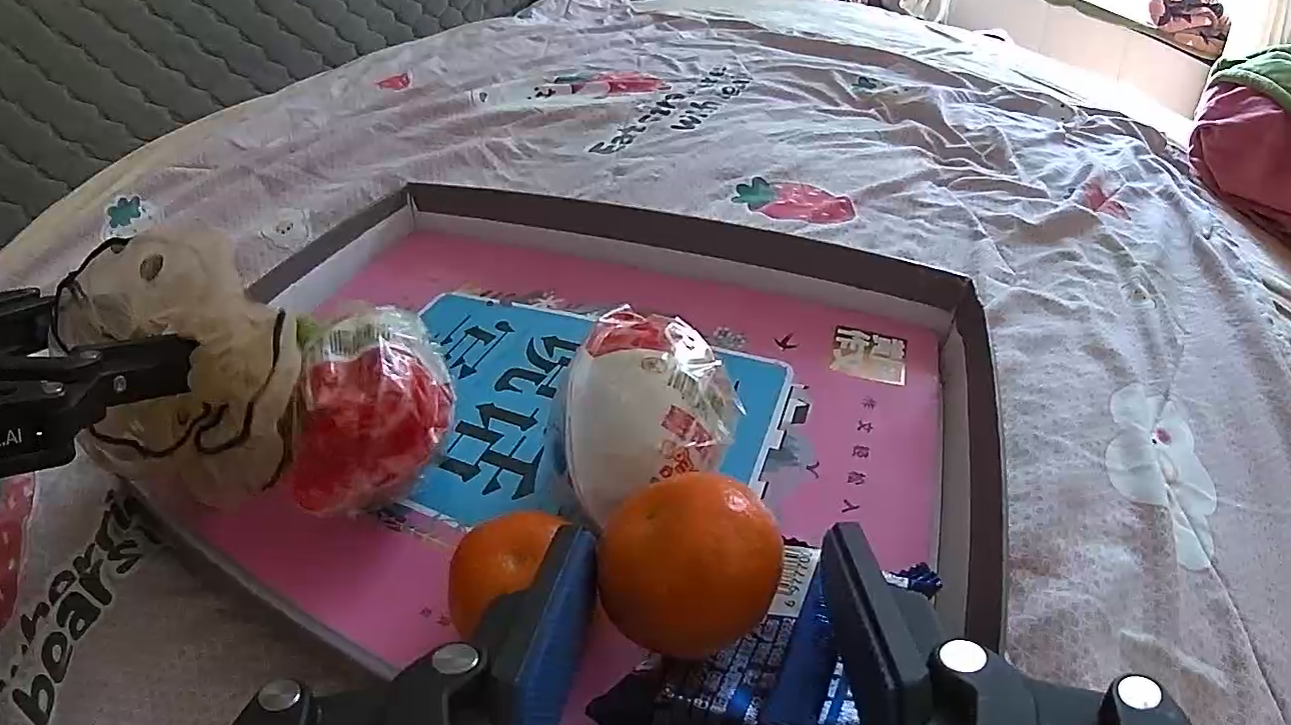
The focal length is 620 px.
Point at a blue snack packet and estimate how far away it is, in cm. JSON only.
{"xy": [770, 701], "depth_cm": 11.1}
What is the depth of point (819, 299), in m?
0.27
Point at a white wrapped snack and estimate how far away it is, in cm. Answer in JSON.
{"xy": [656, 412], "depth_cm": 15.3}
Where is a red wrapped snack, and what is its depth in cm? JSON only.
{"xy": [369, 422], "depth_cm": 15.0}
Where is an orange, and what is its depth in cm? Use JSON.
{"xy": [689, 562], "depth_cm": 10.0}
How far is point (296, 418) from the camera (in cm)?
14.1
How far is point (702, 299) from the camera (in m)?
0.27
